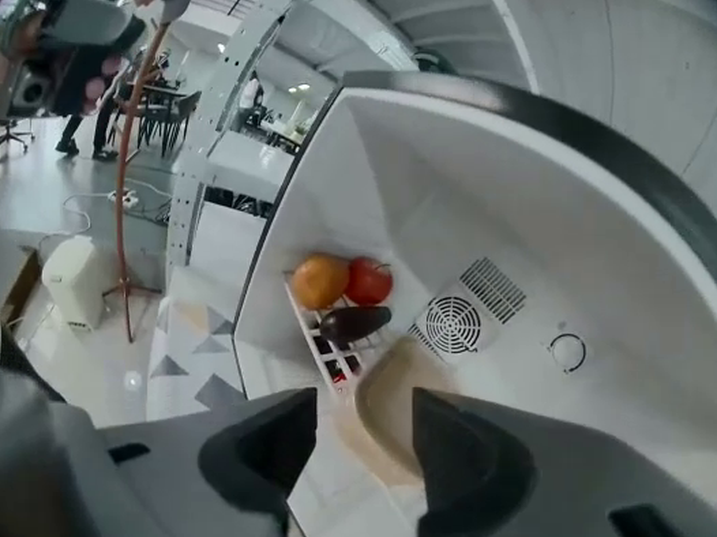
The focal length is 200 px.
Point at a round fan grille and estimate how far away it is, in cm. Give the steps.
Location: (450, 323)
Endpoints: (425, 325), (480, 325)
Size in the image = 480 - 425 = 55 px
True size ≈ 7.8 cm
Depth = focal length · true size / size in the image = 200 · 7.8 / 55 = 28.4 cm
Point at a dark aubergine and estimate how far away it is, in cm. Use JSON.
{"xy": [355, 323], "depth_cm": 25.2}
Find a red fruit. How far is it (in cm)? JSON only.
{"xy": [368, 280], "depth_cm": 30.3}
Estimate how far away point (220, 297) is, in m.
0.45
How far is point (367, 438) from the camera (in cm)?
13.5
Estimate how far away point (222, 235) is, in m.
0.74
